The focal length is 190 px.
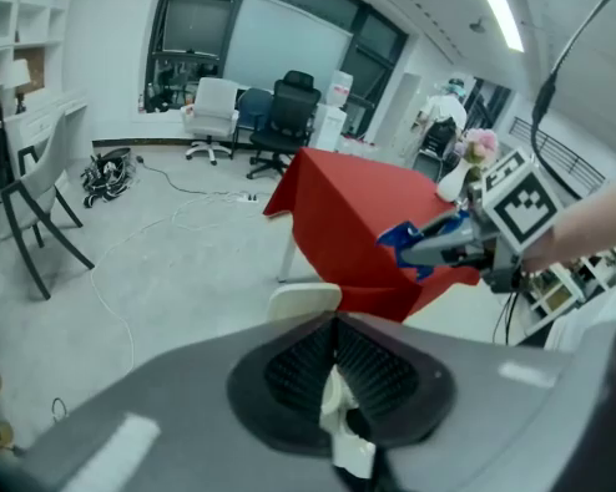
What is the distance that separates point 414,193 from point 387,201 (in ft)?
0.780

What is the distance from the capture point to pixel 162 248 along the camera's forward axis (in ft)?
3.421

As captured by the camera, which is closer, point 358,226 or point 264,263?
point 358,226

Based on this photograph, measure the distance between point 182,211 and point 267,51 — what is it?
2267 mm

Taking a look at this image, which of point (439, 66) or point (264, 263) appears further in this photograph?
point (439, 66)

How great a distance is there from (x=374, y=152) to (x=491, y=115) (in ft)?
18.548

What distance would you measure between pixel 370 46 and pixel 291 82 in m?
1.926

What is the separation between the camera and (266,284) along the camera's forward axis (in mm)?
1103

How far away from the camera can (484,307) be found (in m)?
1.417

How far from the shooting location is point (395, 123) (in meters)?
2.465

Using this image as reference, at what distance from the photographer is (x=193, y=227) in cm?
122.3

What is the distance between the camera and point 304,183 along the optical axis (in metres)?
0.604

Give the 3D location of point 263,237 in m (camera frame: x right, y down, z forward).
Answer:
(-0.319, -0.060, 1.347)

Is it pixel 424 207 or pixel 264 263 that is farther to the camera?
pixel 264 263

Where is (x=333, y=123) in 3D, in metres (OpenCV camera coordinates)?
(0.309, -1.599, 2.129)

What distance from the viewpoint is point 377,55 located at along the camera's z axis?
1968 mm

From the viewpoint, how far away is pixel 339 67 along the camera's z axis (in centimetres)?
207.5
